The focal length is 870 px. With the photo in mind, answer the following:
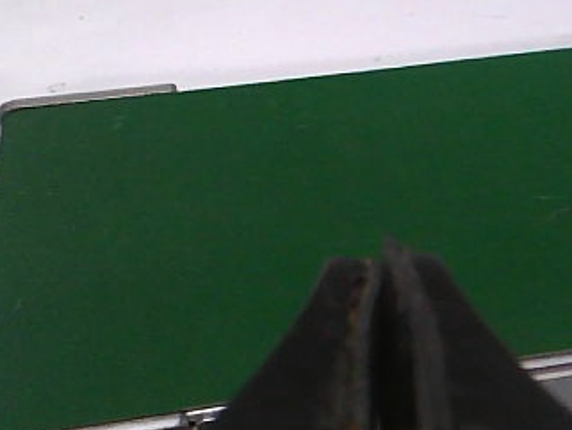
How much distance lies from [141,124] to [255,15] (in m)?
0.156

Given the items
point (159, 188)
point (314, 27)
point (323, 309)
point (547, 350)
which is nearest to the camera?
point (323, 309)

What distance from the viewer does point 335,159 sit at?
1.243 feet

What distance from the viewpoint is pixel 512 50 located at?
0.497 metres

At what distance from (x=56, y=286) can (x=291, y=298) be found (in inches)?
3.58

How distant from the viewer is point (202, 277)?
1.156 feet

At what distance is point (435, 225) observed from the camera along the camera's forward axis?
1.173 feet

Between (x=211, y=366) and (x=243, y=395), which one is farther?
(x=211, y=366)

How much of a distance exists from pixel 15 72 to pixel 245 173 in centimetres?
19.6

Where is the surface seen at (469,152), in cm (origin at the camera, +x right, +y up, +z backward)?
(8.0, 2.7, -37.6)

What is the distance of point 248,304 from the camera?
0.345 meters

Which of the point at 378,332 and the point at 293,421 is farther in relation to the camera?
the point at 378,332

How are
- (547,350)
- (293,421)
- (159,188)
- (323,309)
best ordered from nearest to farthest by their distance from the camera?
(293,421)
(323,309)
(547,350)
(159,188)

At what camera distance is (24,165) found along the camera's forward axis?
0.387 meters

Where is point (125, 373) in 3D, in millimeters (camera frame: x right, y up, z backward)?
(-57, -56, -333)

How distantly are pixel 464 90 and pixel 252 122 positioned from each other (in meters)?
0.099

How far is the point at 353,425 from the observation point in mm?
78

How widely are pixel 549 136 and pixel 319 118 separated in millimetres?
103

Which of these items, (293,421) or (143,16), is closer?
(293,421)

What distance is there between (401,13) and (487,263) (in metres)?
0.221

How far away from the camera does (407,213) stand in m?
0.362

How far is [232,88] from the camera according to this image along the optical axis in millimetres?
403

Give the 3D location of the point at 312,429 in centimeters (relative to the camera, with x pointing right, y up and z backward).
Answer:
(0.2, -1.8, -7.6)
